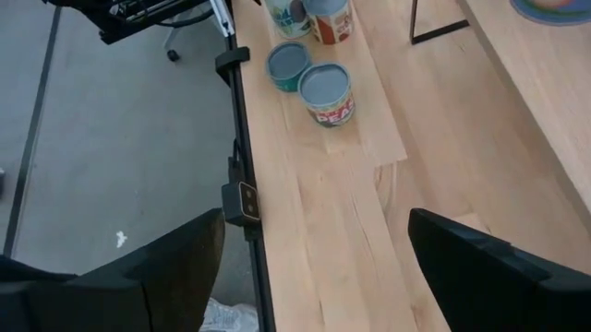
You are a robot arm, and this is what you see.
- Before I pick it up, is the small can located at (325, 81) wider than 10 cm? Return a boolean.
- false
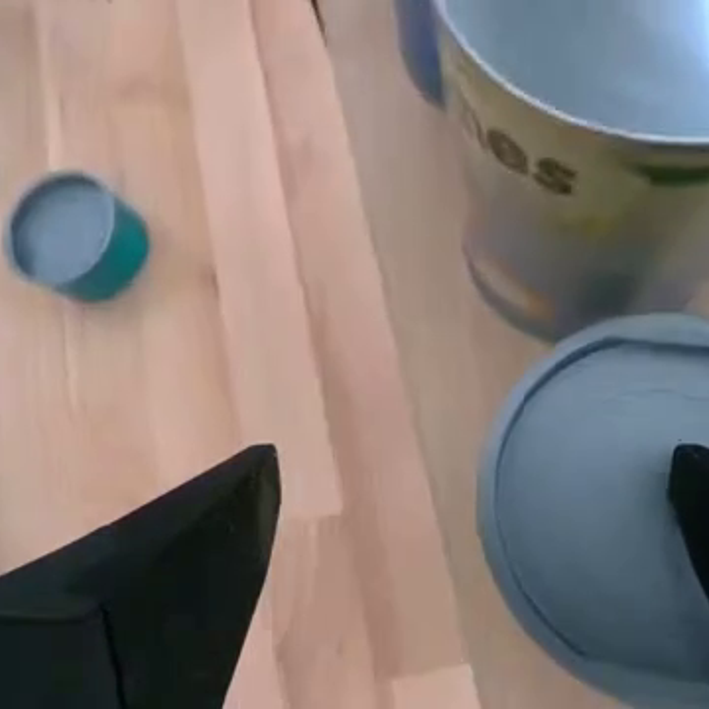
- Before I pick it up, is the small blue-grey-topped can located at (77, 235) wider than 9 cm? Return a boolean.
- false
